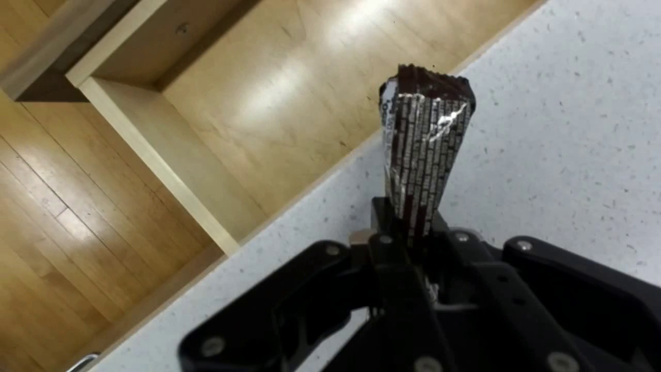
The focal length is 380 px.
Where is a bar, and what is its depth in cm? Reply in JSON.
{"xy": [428, 139], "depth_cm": 12.7}
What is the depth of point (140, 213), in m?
1.13
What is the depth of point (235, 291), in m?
0.22
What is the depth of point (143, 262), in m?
1.16
